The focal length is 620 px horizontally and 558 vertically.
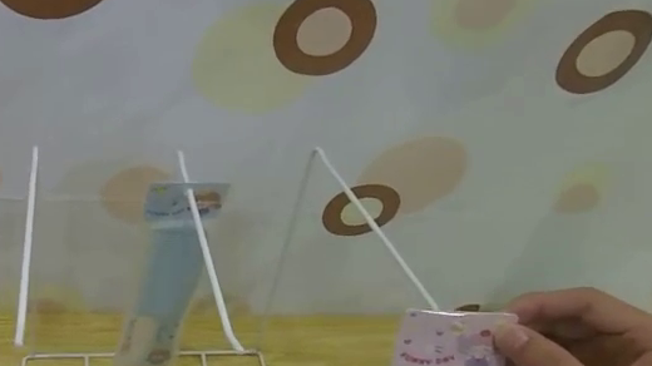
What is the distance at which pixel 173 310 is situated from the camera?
0.516 metres

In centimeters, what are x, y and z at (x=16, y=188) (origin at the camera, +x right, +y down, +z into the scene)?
(-26.8, 0.1, 50.8)

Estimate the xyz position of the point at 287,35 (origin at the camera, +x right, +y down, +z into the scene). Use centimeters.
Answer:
(-3.0, -12.0, 49.0)

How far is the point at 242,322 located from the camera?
660mm

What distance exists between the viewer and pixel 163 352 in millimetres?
549

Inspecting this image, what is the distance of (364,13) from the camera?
1.639ft

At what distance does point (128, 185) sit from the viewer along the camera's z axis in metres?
0.538

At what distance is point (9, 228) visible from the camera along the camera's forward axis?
53.9cm

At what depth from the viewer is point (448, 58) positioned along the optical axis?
0.554 meters

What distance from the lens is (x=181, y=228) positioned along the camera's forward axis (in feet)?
1.491

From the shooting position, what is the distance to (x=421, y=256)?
68.3 cm
